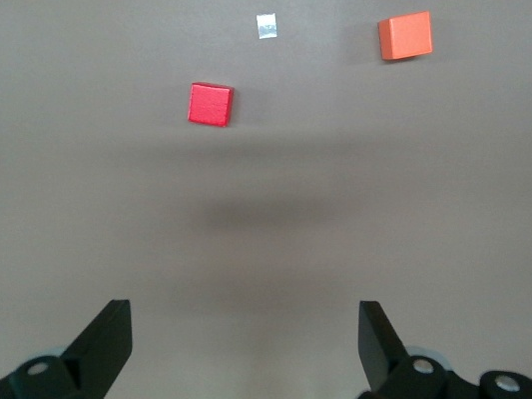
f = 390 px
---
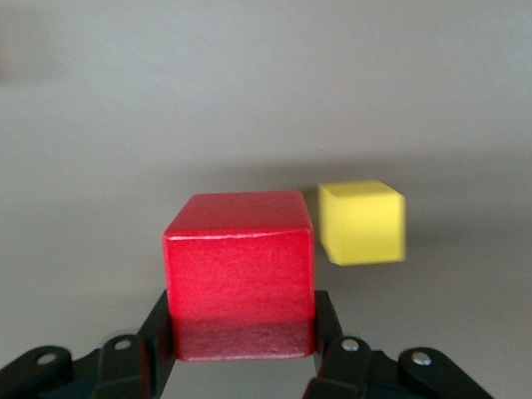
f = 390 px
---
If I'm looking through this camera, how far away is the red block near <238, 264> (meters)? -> 0.127
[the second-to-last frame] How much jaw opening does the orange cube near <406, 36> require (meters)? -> 0.063
